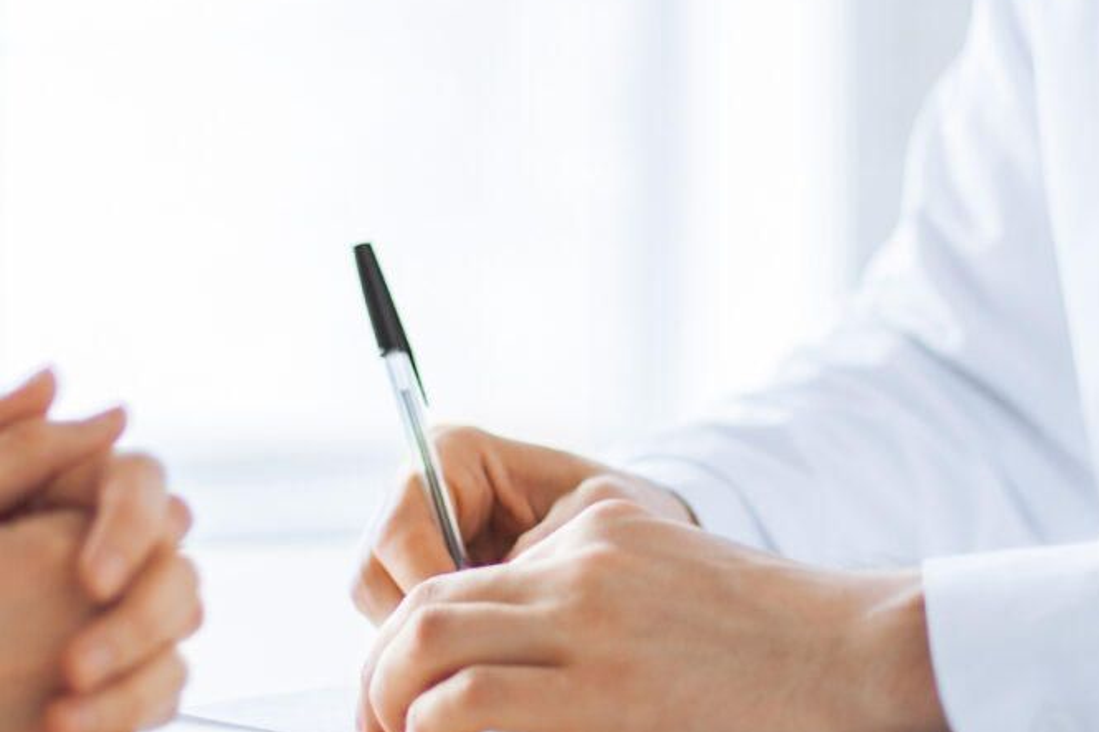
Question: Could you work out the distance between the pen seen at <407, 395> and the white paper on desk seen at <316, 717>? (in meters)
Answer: Around 0.132m.

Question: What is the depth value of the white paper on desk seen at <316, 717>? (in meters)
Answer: Around 1.124m.

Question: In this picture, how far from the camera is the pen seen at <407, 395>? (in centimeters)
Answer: Around 116.7cm.

